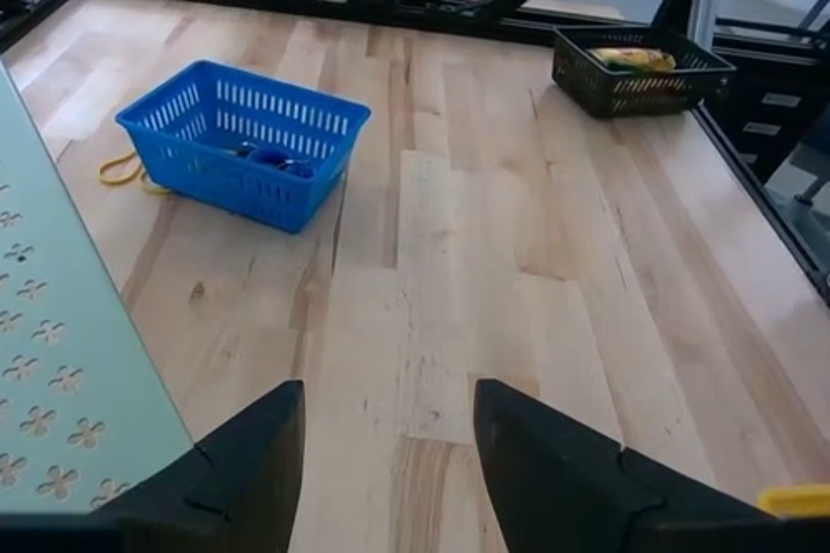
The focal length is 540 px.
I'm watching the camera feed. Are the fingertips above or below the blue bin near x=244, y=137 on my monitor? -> below
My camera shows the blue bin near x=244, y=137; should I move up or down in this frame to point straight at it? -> up
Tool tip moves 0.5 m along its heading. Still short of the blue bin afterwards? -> no
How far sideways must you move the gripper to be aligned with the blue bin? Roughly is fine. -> 0.10 m left
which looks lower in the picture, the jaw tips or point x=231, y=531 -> point x=231, y=531
